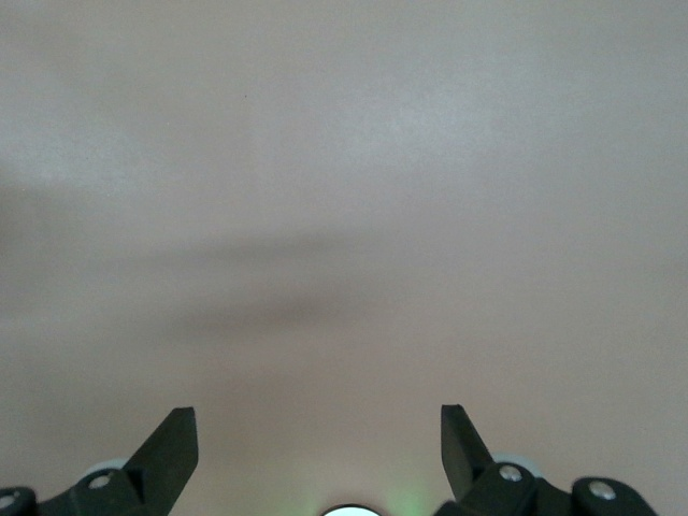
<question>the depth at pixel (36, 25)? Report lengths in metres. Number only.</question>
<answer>0.560</answer>
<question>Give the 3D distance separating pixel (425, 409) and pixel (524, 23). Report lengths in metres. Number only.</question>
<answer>0.576</answer>
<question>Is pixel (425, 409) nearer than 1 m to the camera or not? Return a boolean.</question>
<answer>true</answer>
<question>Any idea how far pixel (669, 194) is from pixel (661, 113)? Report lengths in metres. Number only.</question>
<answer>0.113</answer>
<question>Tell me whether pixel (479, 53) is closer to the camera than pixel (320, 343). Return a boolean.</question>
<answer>true</answer>
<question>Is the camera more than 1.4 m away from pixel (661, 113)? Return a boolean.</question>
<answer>false</answer>
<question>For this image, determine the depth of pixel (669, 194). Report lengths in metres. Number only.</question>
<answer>0.586</answer>
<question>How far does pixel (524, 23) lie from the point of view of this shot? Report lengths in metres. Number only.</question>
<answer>0.546</answer>
